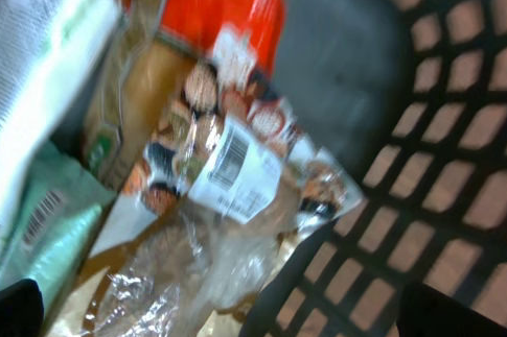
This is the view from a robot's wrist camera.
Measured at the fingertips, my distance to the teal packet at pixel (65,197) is 10 cm.
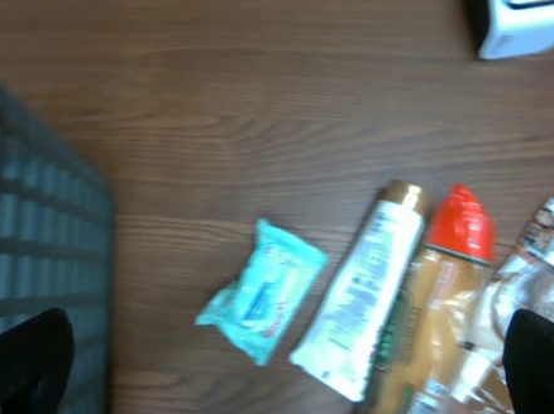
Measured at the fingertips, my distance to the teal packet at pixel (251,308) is 32 cm.
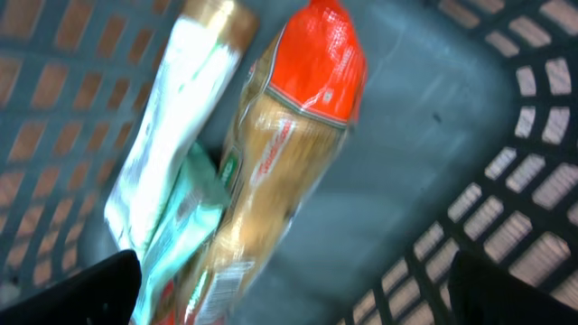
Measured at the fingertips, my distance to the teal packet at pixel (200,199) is 13 cm.
